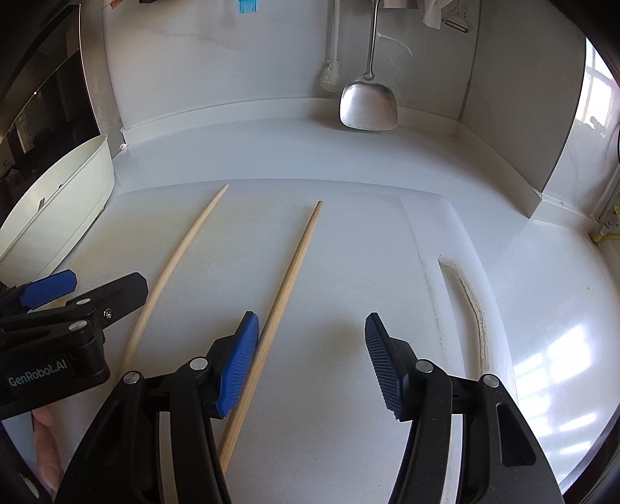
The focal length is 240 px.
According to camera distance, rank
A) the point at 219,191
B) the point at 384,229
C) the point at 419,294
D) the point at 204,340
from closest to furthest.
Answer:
the point at 204,340 < the point at 419,294 < the point at 384,229 < the point at 219,191

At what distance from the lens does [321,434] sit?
0.304 feet

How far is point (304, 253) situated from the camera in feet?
0.527

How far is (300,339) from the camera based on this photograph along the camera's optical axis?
12.4 cm

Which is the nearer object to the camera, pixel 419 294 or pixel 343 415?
pixel 343 415

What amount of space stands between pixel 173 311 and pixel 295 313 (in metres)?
0.077

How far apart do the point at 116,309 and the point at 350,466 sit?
0.431ft

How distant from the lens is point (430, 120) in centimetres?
37.2

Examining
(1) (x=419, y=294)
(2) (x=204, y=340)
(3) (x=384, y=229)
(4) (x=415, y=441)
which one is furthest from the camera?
(3) (x=384, y=229)

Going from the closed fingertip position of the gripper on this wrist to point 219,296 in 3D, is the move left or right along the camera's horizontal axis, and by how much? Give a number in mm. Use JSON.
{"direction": "left", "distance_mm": 58}

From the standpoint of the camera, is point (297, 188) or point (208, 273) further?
point (297, 188)

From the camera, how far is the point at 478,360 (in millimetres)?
114

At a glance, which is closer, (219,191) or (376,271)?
(376,271)

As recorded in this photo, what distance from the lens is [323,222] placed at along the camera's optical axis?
18.1 cm

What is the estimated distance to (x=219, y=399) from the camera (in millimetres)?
62

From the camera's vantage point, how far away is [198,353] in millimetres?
114

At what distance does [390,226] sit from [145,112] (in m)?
0.537

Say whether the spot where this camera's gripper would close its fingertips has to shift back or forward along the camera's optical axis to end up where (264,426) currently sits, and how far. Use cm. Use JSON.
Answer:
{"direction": "back", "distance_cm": 3.5}

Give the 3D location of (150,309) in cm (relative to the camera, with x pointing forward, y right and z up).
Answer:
(12.7, -10.6, -3.0)

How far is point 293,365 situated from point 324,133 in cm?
32.8

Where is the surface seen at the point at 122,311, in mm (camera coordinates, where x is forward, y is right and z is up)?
(84, -89, -23)

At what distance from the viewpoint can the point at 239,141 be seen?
12.06 inches

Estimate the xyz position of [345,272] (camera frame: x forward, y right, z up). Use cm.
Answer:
(15.2, 2.2, -0.5)

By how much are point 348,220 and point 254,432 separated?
0.159 meters

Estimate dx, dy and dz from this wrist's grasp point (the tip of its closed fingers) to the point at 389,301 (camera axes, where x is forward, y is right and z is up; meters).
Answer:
(0.010, 0.046, 0.013)

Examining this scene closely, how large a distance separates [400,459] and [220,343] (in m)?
0.104

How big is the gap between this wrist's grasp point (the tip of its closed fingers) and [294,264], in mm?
46
